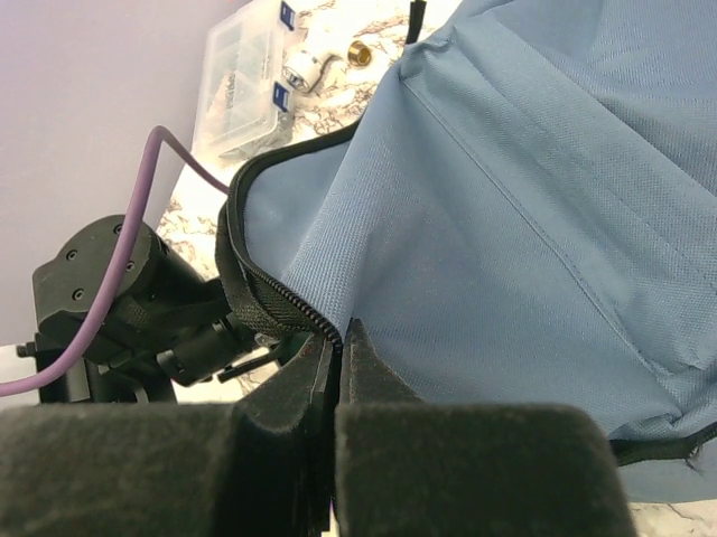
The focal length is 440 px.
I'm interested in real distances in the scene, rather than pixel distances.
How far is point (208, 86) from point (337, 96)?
0.196m

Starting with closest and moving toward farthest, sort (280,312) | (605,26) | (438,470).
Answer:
(438,470) → (280,312) → (605,26)

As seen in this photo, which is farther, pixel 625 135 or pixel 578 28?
pixel 578 28

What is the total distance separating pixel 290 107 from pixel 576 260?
1.290 feet

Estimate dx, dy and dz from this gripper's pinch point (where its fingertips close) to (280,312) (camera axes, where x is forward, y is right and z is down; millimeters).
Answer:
(-14, -19, -7)

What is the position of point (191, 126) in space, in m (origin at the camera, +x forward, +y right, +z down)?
(0.659, -0.258, -0.219)

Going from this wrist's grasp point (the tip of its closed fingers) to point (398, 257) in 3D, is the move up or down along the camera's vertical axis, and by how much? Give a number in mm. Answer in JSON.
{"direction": "up", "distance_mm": 25}

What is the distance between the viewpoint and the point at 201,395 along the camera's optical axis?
49.2 cm

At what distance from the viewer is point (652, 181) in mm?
193

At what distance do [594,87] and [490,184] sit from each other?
0.225 ft

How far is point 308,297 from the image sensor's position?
12.9 cm

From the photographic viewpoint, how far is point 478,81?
233 mm

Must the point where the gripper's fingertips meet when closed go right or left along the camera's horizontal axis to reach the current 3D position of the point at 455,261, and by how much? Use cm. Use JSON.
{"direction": "right", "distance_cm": 5.1}

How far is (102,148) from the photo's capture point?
582mm

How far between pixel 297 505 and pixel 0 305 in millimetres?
670

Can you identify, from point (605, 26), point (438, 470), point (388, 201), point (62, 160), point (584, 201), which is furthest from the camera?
point (62, 160)

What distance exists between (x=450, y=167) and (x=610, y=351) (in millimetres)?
119

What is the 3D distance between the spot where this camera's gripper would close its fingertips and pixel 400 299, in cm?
4.5

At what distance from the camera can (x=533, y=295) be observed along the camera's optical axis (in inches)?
8.42

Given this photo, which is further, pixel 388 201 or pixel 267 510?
pixel 388 201

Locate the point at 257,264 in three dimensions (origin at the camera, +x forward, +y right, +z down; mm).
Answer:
(153, -36, -2)

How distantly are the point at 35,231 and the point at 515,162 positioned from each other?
23.50 inches

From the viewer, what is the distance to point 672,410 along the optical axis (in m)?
0.194

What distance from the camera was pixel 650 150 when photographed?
19.4 centimetres

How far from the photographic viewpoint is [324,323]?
123 mm

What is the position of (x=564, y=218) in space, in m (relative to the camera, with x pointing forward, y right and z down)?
(0.217, 0.101, -0.026)
